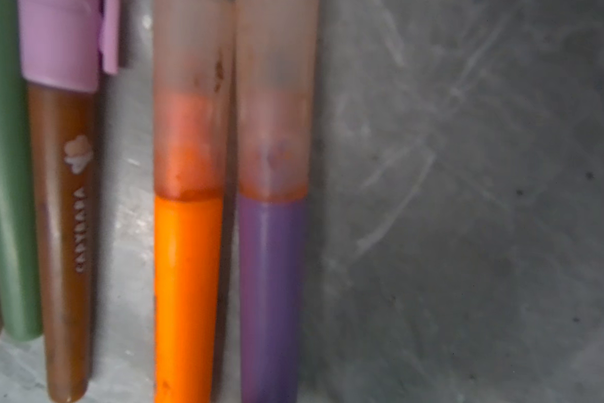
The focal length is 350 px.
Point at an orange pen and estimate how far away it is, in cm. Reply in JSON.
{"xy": [197, 32], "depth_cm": 6.4}
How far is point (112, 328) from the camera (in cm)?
9.8
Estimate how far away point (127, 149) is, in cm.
8.1
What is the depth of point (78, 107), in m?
0.071
